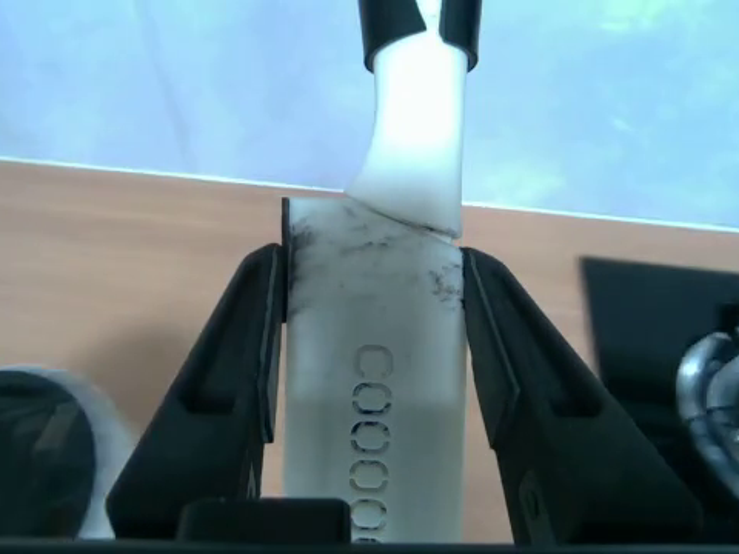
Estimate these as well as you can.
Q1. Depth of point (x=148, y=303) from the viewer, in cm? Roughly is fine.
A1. about 56 centimeters

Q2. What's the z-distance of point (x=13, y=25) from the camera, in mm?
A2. about 541 millimeters

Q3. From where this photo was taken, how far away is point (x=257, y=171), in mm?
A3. about 643 millimeters

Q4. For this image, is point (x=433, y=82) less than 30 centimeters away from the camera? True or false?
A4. true

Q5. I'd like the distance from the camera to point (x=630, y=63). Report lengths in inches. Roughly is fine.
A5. about 19 inches

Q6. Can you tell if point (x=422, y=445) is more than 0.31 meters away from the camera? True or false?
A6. false

